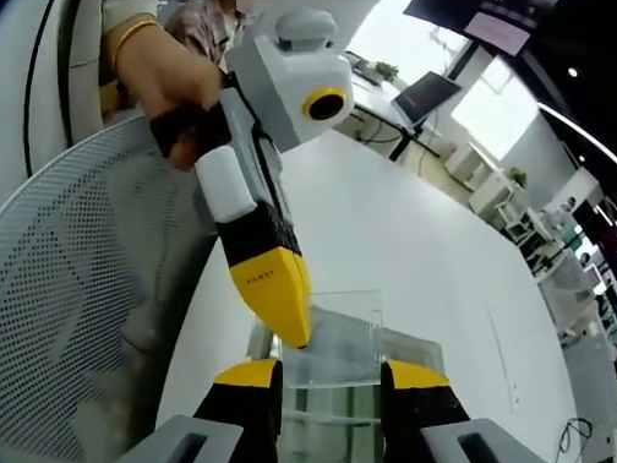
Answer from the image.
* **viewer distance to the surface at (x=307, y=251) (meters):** 0.361
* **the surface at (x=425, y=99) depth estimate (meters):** 0.769
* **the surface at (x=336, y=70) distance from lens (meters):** 0.125
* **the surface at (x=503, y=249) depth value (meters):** 0.817
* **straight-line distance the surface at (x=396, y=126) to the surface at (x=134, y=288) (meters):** 0.822
